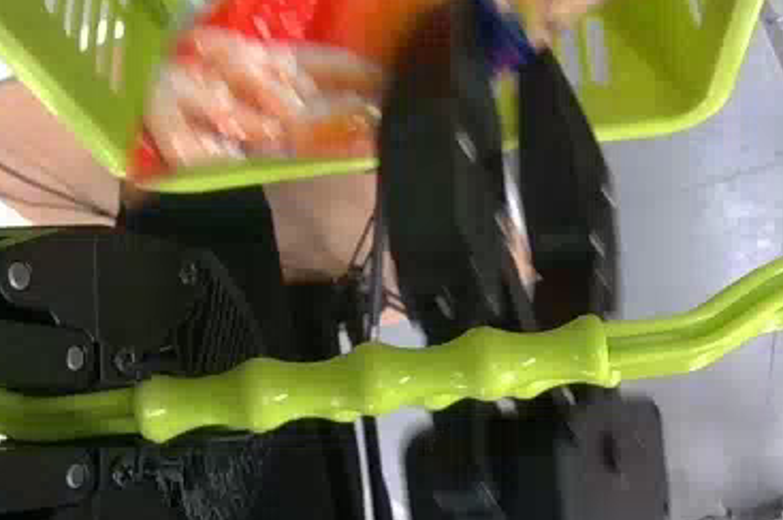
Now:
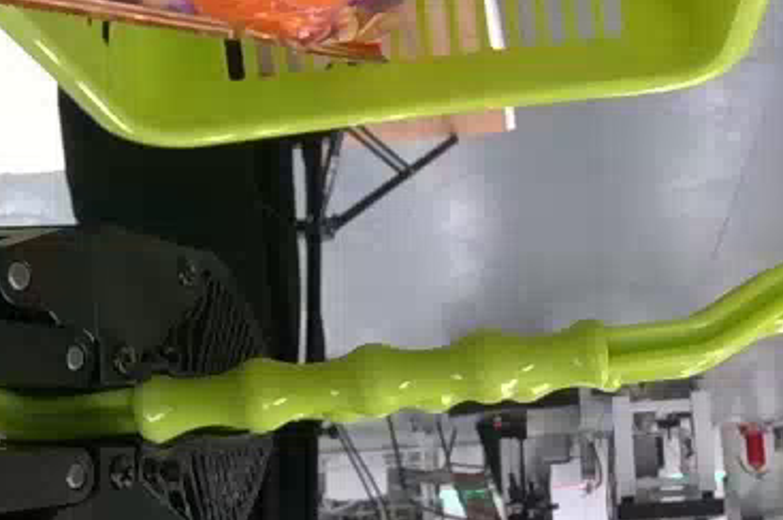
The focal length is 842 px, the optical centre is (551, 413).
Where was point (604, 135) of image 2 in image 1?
[636, 269]
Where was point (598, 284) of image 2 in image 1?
[662, 417]
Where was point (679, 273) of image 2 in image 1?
[741, 392]
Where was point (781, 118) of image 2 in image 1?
out of view
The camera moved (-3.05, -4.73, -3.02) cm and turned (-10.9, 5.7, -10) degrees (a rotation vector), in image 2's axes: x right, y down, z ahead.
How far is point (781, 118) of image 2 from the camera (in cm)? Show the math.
Same point in image 1: out of view, so can't triangulate
Depth by eye ≈ 202.2 cm
